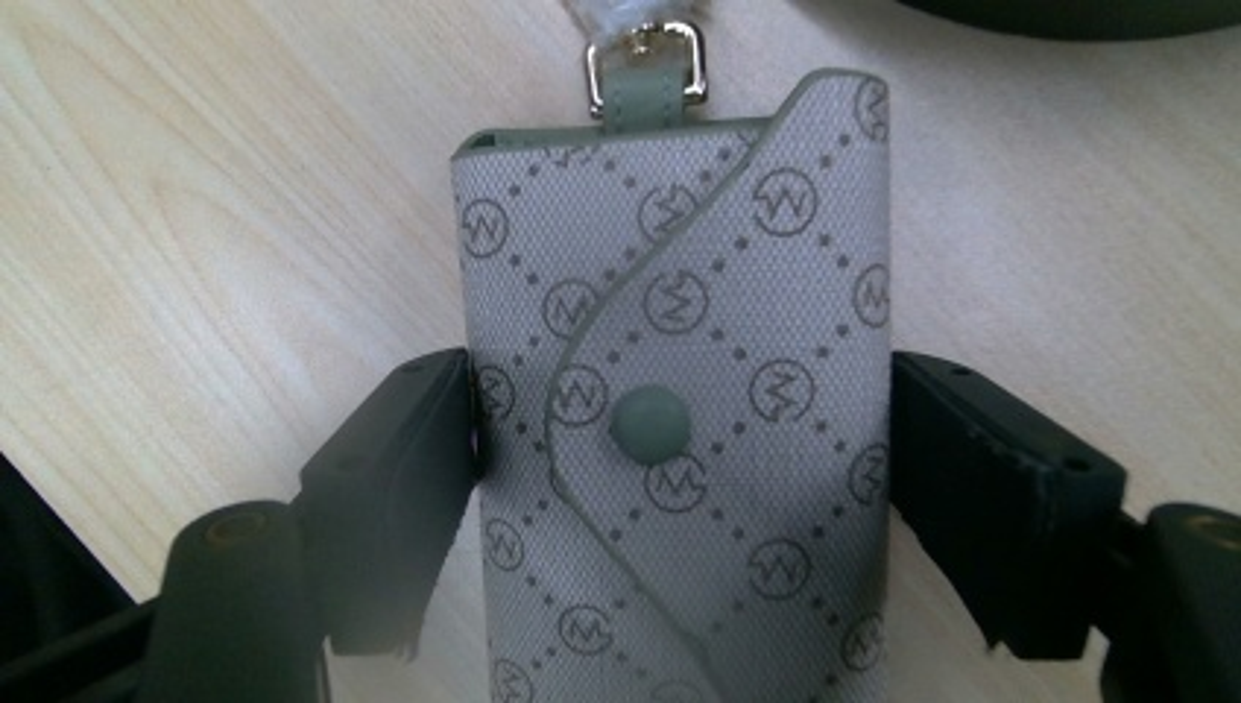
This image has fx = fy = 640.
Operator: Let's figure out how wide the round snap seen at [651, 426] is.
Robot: 11 mm
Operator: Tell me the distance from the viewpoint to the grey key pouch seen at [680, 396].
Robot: 85 mm
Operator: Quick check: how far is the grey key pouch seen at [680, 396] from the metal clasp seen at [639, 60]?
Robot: 53 mm
